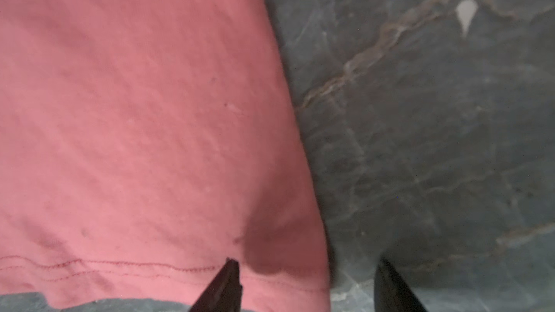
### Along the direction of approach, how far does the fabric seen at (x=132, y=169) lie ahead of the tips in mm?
approx. 19 mm

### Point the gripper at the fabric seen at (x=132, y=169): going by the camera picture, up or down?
up

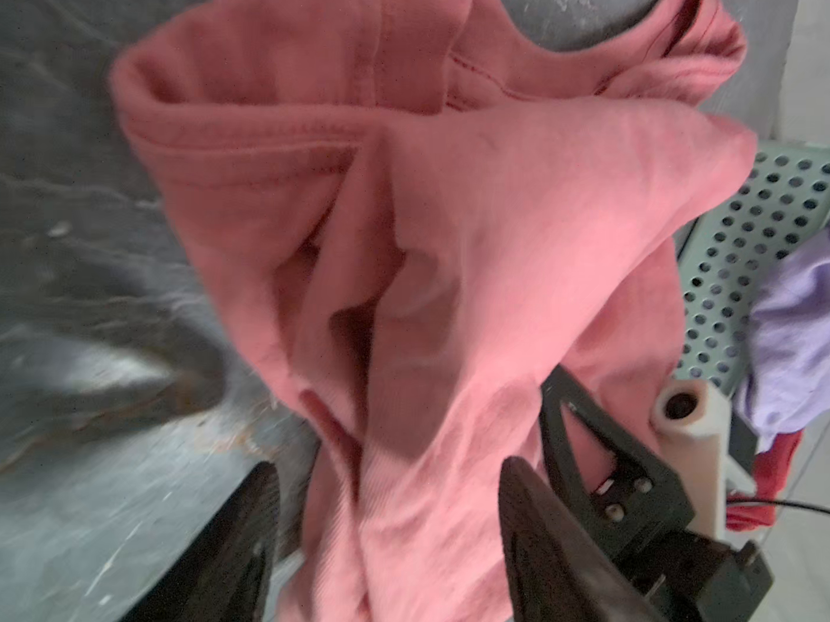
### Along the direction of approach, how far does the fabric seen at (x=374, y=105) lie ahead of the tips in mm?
approx. 38 mm

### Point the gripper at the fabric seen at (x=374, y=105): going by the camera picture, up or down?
up

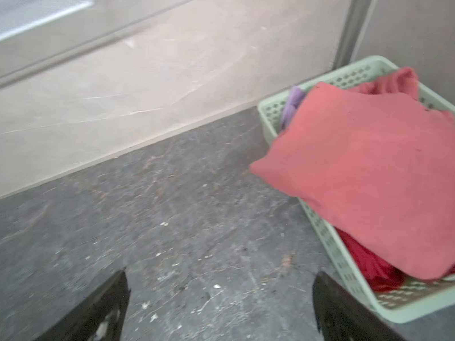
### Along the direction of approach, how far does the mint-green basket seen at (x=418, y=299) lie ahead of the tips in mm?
approx. 57 mm

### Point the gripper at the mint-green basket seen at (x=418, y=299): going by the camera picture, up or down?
down

